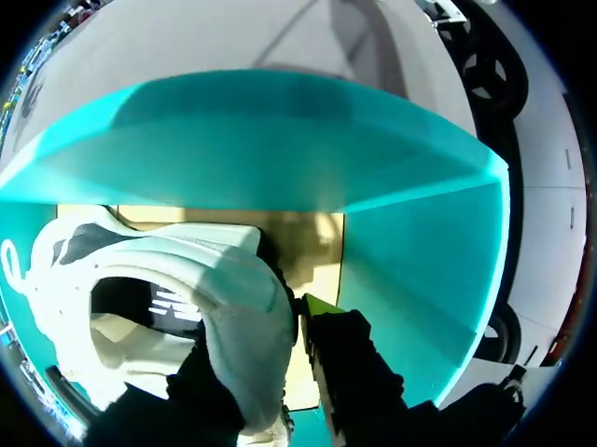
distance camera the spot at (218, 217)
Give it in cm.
Around 15.0 cm.

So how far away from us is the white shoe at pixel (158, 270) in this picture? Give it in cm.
Around 6.7 cm.

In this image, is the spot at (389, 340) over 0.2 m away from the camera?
No.

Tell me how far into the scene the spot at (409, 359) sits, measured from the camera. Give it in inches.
Around 2.7 in.

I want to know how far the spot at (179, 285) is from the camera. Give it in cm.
Around 6.5 cm.

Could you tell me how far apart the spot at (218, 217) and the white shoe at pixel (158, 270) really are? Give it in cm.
Around 8.7 cm.

